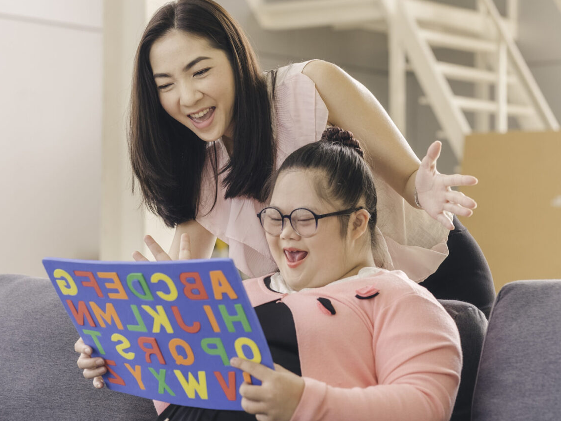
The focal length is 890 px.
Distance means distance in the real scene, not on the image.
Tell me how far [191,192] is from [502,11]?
5.36m

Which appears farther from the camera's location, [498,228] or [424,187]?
[498,228]

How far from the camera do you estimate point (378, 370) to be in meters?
1.38

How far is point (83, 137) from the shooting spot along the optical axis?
5018mm

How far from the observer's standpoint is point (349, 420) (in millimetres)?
1238

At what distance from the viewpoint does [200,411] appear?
57.2 inches

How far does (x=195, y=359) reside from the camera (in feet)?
4.25

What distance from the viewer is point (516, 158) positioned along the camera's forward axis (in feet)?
16.8

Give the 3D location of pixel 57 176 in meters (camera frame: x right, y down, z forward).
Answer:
(-1.24, -0.19, 4.92)

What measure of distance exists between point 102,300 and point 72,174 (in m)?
3.76

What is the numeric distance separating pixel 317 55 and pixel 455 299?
4.74 meters

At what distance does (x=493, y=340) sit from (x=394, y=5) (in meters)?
4.38

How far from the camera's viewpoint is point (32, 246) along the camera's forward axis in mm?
4826

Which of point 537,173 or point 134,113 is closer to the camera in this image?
point 134,113

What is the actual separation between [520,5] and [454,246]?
502 centimetres

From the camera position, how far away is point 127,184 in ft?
11.0

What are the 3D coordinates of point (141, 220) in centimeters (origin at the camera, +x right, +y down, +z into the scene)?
(-52, 4, 332)

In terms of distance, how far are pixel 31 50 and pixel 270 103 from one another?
10.7 ft

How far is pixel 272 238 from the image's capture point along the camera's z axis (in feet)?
5.01

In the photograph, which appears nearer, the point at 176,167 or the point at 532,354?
the point at 532,354

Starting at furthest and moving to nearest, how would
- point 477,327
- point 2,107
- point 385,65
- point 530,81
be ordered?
point 385,65 > point 530,81 > point 2,107 > point 477,327

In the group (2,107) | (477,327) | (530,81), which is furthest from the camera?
(530,81)

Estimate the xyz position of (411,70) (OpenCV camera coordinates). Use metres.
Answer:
(1.05, -1.12, 7.05)
